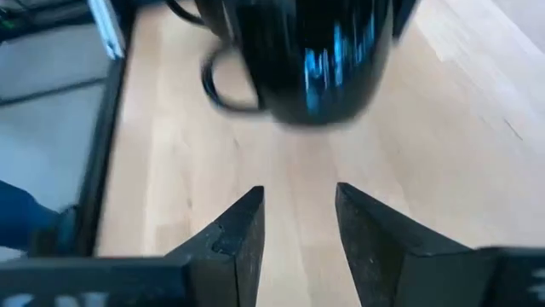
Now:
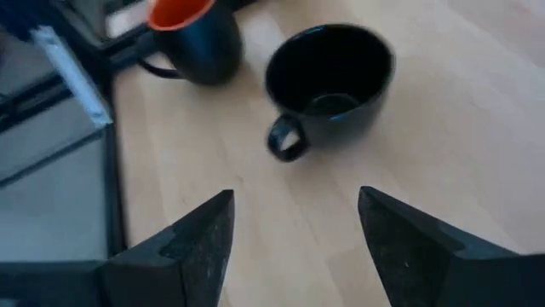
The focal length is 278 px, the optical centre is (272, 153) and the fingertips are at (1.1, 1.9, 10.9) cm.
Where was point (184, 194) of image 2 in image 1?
[175, 145]
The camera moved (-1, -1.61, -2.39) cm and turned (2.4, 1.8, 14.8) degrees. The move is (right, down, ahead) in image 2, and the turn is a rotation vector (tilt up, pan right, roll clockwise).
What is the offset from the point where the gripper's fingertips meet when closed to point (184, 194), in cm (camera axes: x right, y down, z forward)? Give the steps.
Match in image 1: (175, 145)
Lens distortion: small
Corrected for the turn = (175, 145) rotated by (-2.4, -1.8, -14.8) degrees = (168, 183)
Disparity in x = 168 - 184 = -16 px
Pixels from centre = 168 - 272 = -104 px
Depth = (focal length * move right - pixels from centre * move ahead) / disparity = (278 * (-1) - (-104) * (-2.39)) / (-16) = (-278 - 248.56) / (-16) = -526.56 / (-16) = 32.9 cm
Right of the camera = (x - centre x) * depth / focal length = (184 - 272) * 32.9 / 278 = -10.4 cm
Down from the camera = (y - centre y) * depth / focal length = (194 - 153) * 32.9 / 278 = 4.9 cm
Offset = (right, down, depth) - fingertips = (-10.4, 4.9, 32.9) - (1.1, 1.9, 10.9) = (-11.5, 3.0, 22.0) cm
Would closing now pinch that exact spot? no
